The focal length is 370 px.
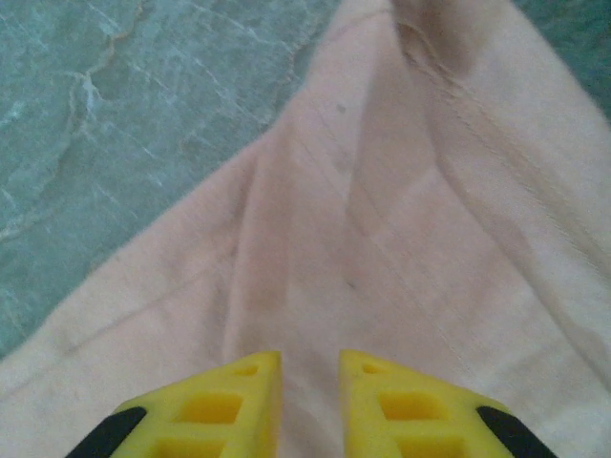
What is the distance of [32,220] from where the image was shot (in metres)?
0.12

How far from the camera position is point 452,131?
10.0 centimetres

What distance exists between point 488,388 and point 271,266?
0.233ft

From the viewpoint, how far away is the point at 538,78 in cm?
9.7

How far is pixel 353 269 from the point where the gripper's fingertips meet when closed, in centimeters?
2.9

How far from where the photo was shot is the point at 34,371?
0.395ft

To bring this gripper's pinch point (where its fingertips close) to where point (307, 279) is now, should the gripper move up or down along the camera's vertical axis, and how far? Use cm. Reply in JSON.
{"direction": "up", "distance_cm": 2.0}

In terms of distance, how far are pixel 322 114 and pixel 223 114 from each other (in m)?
0.03

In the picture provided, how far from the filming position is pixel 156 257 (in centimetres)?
11.2

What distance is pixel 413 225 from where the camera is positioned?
0.10 meters

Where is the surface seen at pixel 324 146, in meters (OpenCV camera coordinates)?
(0.004, -0.022, 0.104)

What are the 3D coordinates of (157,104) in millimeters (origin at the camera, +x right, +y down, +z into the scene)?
(-44, -35, 108)

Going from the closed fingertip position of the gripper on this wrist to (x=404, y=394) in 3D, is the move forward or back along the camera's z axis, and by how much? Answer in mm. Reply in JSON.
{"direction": "back", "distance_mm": 23}

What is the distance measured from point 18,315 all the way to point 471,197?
0.14 m

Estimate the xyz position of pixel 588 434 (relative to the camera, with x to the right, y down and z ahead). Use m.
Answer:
(0.078, 0.058, 0.104)

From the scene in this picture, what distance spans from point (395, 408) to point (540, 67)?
3.62 inches

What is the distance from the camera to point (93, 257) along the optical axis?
0.376ft

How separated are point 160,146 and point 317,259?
0.06 metres

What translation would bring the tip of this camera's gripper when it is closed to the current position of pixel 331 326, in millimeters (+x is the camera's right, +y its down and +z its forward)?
(6, -6, 15)

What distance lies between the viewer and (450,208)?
102 millimetres

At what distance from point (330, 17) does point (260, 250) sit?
0.07 m

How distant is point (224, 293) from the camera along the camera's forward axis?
11.1cm
